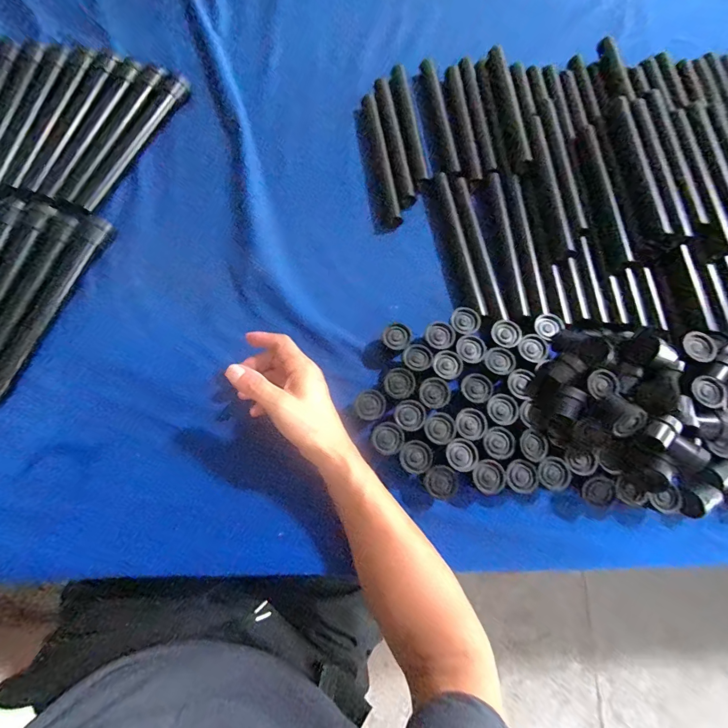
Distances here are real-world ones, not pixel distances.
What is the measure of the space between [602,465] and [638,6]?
77.7 centimetres

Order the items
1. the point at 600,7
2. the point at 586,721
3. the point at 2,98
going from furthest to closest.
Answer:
the point at 586,721 → the point at 600,7 → the point at 2,98

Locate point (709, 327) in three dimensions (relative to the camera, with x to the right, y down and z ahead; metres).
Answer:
(0.415, -0.044, 0.445)

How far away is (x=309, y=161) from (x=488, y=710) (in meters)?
0.629

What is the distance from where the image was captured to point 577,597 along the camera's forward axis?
39.83 inches

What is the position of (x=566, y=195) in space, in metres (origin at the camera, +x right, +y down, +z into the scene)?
(0.270, -0.224, 0.492)

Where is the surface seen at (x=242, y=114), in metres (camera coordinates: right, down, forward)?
(-0.178, -0.365, 0.541)

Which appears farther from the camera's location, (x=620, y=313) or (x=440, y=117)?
(x=440, y=117)

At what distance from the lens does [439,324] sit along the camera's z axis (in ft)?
1.481

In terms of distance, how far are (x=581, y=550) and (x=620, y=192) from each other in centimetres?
45.6

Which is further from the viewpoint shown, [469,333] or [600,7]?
[600,7]

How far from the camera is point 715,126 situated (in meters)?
0.507

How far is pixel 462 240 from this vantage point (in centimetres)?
49.4

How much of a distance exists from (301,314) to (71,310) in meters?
0.279

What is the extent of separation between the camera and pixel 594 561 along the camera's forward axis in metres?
0.416

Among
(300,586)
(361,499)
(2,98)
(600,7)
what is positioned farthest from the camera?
(600,7)

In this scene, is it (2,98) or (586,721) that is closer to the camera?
(2,98)

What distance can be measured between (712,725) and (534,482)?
1.150 meters

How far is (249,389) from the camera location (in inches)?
13.74

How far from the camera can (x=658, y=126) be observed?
50.1cm

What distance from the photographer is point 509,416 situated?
42.1cm

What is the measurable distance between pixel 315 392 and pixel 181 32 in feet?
2.056

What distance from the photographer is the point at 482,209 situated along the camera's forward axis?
510 mm
